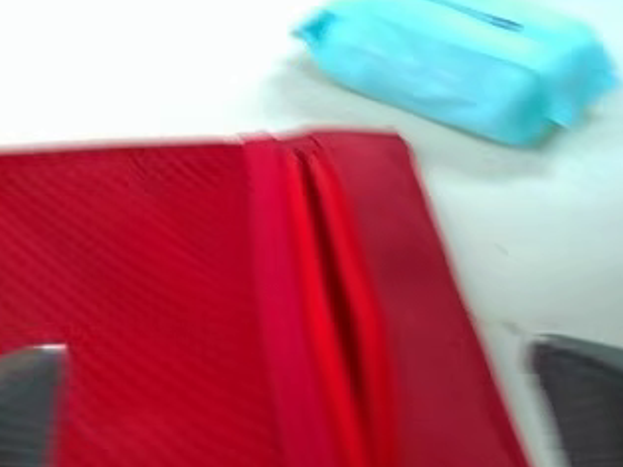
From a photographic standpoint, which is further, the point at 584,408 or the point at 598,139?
the point at 598,139

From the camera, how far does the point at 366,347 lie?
17.4cm

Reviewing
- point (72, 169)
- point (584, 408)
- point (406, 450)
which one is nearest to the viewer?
point (584, 408)

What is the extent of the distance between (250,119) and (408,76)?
5.1 cm

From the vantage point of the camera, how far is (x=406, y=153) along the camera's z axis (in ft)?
0.77

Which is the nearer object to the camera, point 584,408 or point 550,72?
point 584,408

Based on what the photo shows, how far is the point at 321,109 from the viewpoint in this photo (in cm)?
25.4

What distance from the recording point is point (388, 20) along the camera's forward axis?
0.845 feet

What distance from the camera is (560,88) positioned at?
24.3 centimetres

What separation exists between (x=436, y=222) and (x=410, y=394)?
6.4cm

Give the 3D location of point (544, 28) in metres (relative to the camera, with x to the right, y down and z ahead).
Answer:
(0.069, -0.061, 0.247)

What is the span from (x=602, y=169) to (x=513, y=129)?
0.090 ft

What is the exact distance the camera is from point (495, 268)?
20.5 centimetres

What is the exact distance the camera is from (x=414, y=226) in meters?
0.21

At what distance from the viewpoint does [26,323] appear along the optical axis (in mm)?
177

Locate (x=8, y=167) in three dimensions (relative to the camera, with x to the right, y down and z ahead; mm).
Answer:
(-88, -19, 221)

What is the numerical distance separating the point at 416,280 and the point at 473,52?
8.4 cm

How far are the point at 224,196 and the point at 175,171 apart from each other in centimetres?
1.9

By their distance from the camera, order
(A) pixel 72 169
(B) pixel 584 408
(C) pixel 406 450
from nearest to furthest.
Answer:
(B) pixel 584 408 < (C) pixel 406 450 < (A) pixel 72 169

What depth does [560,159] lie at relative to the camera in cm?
24.0

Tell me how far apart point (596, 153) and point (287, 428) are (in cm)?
13.6

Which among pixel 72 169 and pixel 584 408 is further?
pixel 72 169

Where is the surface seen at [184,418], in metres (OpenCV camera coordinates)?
(-0.027, 0.039, 0.160)
